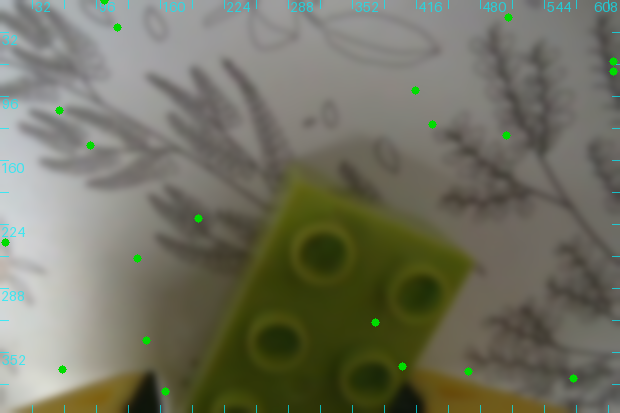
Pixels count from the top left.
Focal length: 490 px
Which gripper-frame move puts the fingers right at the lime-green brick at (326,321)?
Right 0.8 cm; up 2.2 cm; back 0.6 cm.
